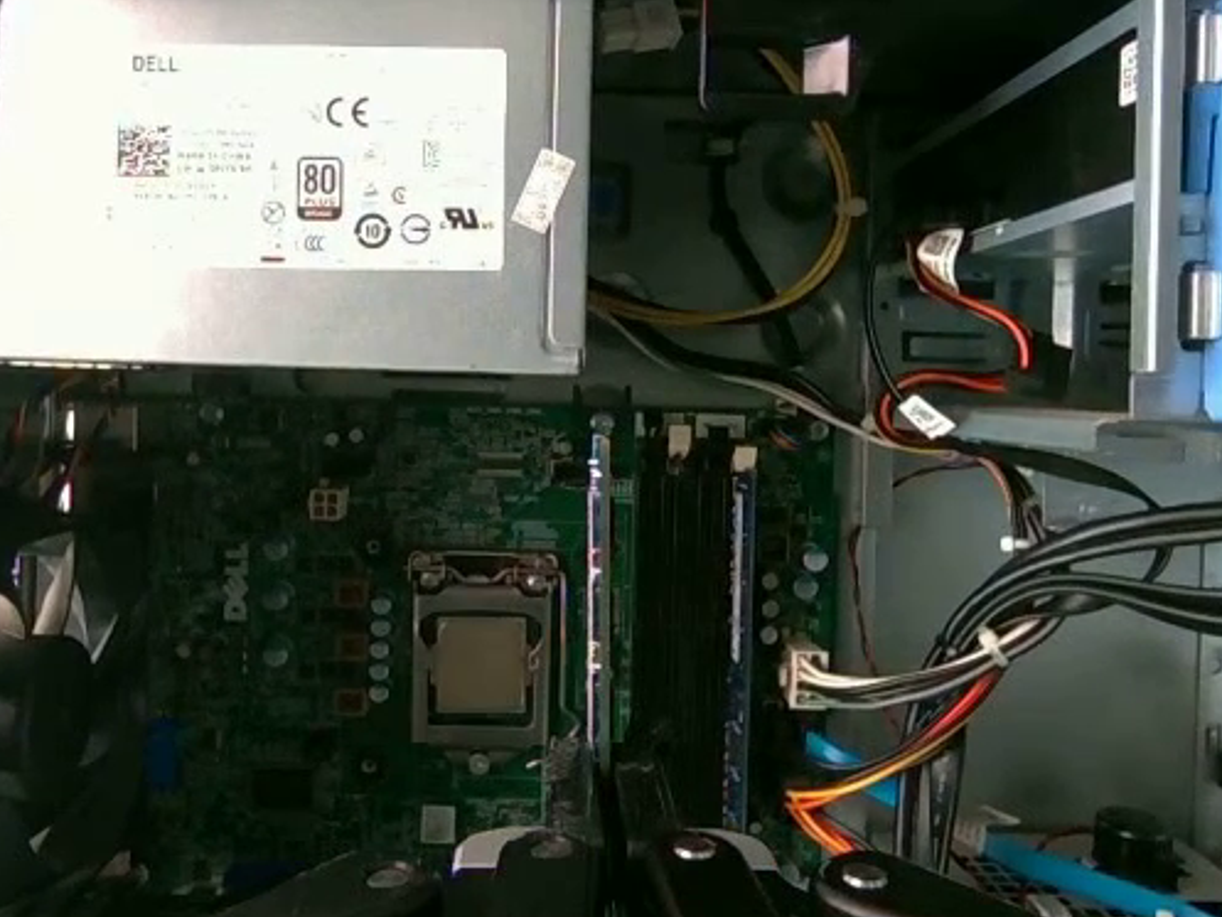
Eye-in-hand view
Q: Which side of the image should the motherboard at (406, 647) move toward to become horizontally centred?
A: right
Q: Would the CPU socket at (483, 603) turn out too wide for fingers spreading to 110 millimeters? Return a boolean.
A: False
